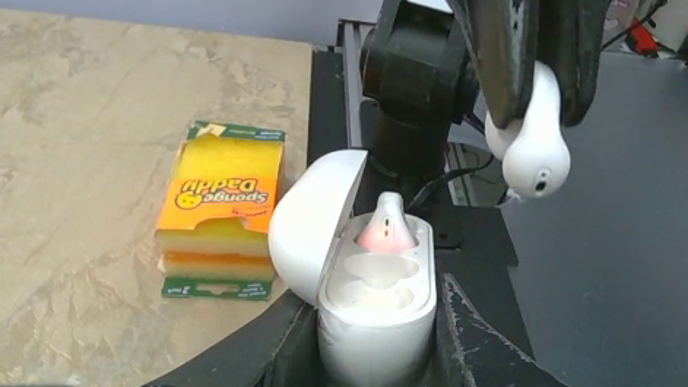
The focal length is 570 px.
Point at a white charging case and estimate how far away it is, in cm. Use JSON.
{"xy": [374, 300], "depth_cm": 11.0}
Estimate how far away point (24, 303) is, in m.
0.342
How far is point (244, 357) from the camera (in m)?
0.087
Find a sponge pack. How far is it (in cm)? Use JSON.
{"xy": [212, 231], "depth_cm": 35.5}
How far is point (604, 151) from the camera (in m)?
0.587
